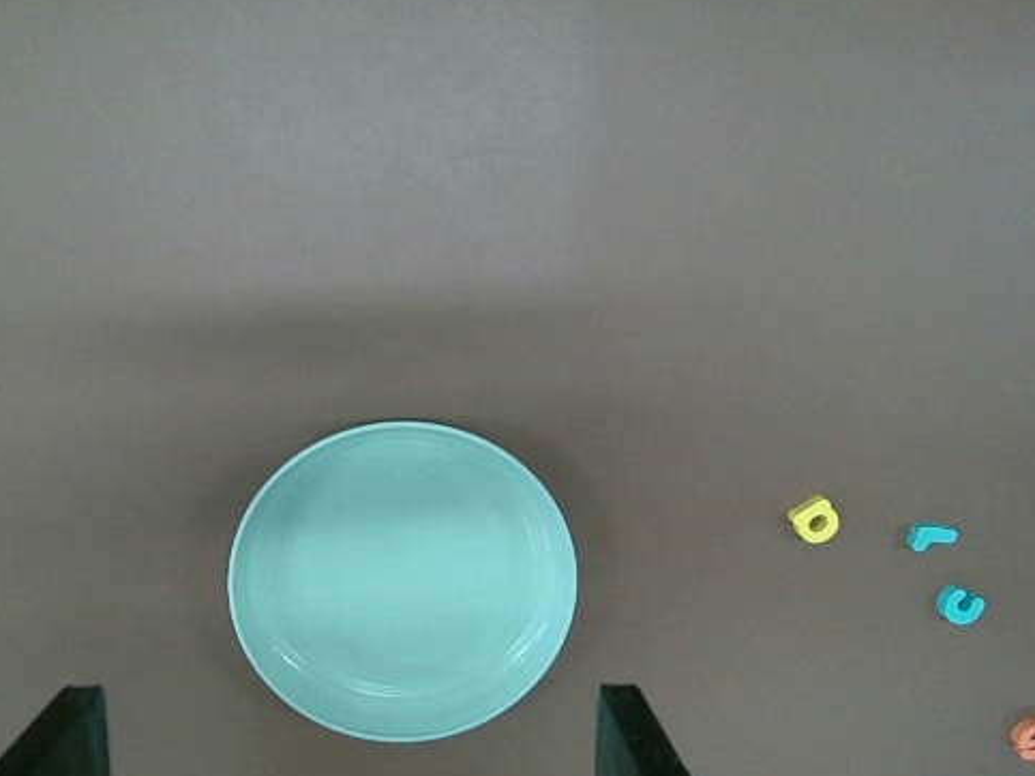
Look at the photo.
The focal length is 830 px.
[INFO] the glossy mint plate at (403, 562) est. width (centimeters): 19.7
